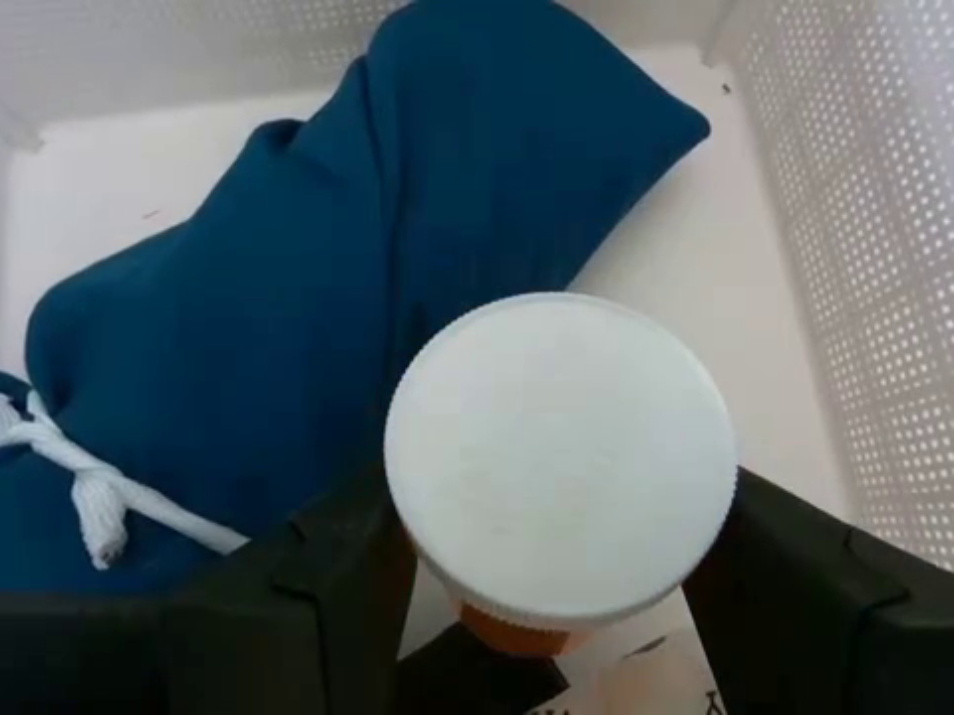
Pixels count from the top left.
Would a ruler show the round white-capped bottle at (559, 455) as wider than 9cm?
No
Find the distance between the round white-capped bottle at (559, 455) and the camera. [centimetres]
8.2cm
